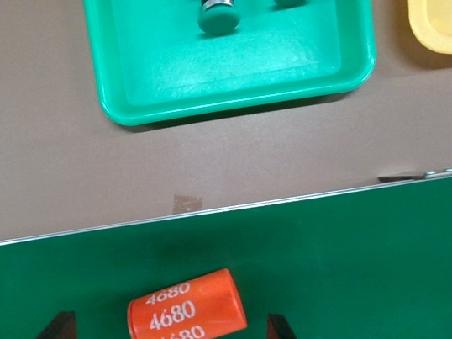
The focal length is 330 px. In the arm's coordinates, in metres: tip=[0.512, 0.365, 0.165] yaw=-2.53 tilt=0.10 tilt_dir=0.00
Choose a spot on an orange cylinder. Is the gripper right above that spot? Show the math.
Orange cylinder: at (198, 310)
Going straight down, the gripper lands at: (192, 269)
Error right in the picture: about 0.008 m
Error up in the picture: about -0.019 m
Picture right, in the arm's axes = (cos(yaw), sin(yaw)) = (cos(-2.53), sin(-2.53)) = (-0.819, -0.574)
Picture up, in the arm's axes = (-sin(yaw), cos(yaw)) = (0.574, -0.819)
Move = error right * picture right + error up * picture up = 0.008 * (-0.819, -0.574) + (-0.019) * (0.574, -0.819) = (-0.017, 0.011) m
Target = tip + move = (0.512, 0.365) + (-0.017, 0.011) = (0.495, 0.376) m
Length of the move = sqrt((-0.017)^2 + 0.011^2) = 0.02025 m
Lined up (within 0.02 m)? 0.02025 >= 0.02, so no
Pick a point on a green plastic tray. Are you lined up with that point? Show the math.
Green plastic tray: at (161, 71)
Going straight down, the gripper lands at: (192, 269)
Error right in the picture: about -0.034 m
Error up in the picture: about 0.181 m
Picture right, in the arm's axes = (cos(yaw), sin(yaw)) = (cos(-2.53), sin(-2.53)) = (-0.819, -0.574)
Picture up, in the arm's axes = (-sin(yaw), cos(yaw)) = (0.574, -0.819)
Move = error right * picture right + error up * picture up = -0.034 * (-0.819, -0.574) + 0.181 * (0.574, -0.819) = (0.132, -0.129) m
Target = tip + move = (0.512, 0.365) + (0.132, -0.129) = (0.644, 0.236) m
Length of the move = sqrt(0.132^2 + (-0.129)^2) = 0.185 m
Lined up (within 0.02 m)? 0.185 >= 0.02, so no
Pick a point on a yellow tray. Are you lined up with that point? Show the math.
Yellow tray: at (435, 20)
Going straight down, the gripper lands at: (192, 269)
Error right in the picture: about 0.222 m
Error up in the picture: about 0.218 m
Picture right, in the arm's axes = (cos(yaw), sin(yaw)) = (cos(-2.53), sin(-2.53)) = (-0.819, -0.574)
Picture up, in the arm's axes = (-sin(yaw), cos(yaw)) = (0.574, -0.819)
Move = error right * picture right + error up * picture up = 0.222 * (-0.819, -0.574) + 0.218 * (0.574, -0.819) = (-0.057, -0.306) m
Target = tip + move = (0.512, 0.365) + (-0.057, -0.306) = (0.455, 0.059) m
Length of the move = sqrt((-0.057)^2 + (-0.306)^2) = 0.311 m
Lined up (within 0.02 m)? 0.311 >= 0.02, so no
